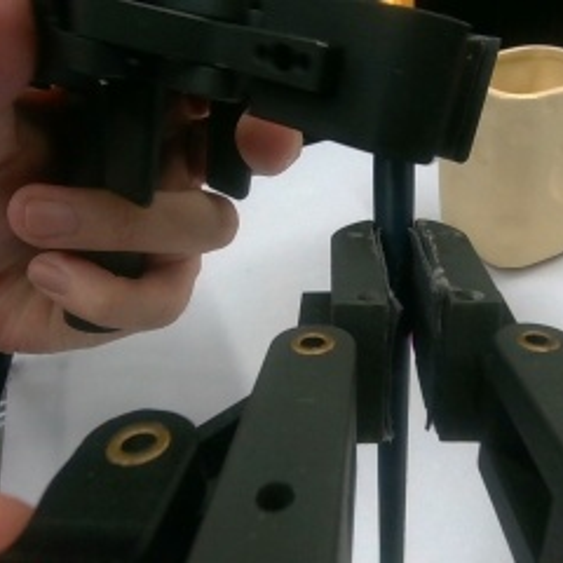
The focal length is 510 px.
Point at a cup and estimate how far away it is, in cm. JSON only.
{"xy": [521, 193], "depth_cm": 27.9}
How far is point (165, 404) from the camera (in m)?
0.260
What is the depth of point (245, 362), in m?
0.278
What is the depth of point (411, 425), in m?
0.234
